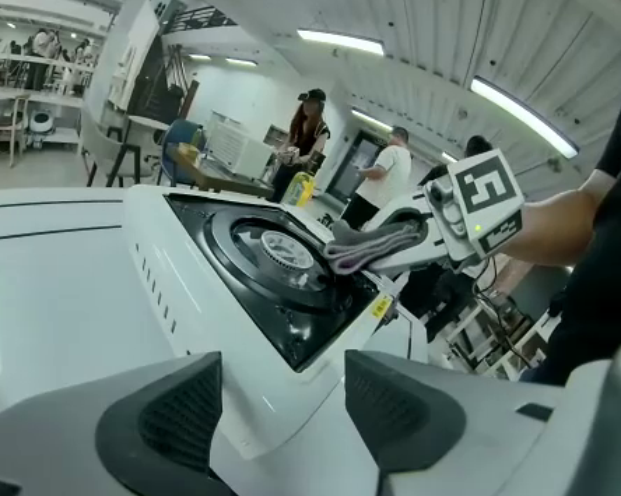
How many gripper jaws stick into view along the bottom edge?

There are two gripper jaws along the bottom.

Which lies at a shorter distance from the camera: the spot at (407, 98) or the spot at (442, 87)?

The spot at (442, 87)

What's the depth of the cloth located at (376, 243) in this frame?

About 0.8 feet

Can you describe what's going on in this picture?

In a large, bright indoor space, a white device with a square black-and-white marker holds a folded grey cloth against a white appliance with a round black top. Someone's arm reaches in from the right, and a few people stand in the background among tables and chairs. Two dark-tipped gripper jaws show at the bottom of the view.

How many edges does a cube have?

Twelve edges

